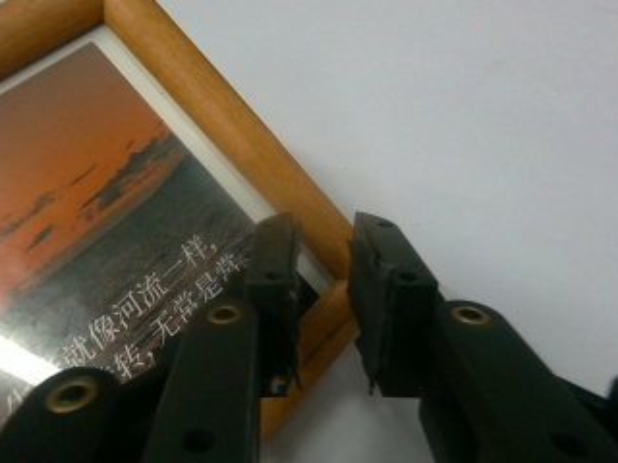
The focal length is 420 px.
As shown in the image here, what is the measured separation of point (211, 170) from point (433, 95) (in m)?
0.118

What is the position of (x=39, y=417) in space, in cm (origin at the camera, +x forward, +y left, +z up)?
(5.0, 3.4, -2.4)

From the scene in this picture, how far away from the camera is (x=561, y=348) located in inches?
4.85

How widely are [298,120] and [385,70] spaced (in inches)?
2.08

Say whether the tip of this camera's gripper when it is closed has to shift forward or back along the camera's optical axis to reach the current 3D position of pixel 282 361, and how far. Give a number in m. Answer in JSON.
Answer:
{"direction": "back", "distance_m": 0.035}

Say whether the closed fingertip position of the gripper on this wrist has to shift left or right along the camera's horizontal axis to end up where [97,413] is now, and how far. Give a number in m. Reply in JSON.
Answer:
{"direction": "left", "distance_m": 0.028}

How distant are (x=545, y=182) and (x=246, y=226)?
11.2cm

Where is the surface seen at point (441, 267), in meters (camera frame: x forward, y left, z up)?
(0.141, -0.043, -0.012)

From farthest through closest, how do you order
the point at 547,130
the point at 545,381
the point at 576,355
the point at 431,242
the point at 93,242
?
the point at 547,130 → the point at 431,242 → the point at 576,355 → the point at 93,242 → the point at 545,381

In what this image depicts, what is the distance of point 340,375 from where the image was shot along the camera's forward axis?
102 mm

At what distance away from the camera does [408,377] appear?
0.255 feet

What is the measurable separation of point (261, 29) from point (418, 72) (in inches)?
3.75

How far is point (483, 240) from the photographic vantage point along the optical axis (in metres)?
0.146

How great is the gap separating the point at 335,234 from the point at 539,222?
8.0cm

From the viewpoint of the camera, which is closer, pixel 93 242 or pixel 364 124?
pixel 93 242

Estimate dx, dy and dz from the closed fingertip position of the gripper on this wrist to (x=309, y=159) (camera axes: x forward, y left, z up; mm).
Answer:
(61, 1, 36)

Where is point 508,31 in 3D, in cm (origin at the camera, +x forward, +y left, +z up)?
(21.6, -10.0, 10.0)

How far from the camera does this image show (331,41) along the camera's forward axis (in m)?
0.225

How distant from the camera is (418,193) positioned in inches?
6.27

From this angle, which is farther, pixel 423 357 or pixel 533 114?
pixel 533 114

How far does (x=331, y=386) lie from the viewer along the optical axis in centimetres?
10.4

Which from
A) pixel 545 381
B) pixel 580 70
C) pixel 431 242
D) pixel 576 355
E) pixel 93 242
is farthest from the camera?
pixel 580 70

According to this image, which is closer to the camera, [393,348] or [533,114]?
[393,348]

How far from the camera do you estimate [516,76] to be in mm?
195

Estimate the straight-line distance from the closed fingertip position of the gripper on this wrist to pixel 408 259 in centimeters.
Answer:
3.5

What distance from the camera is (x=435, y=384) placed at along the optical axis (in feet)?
0.236
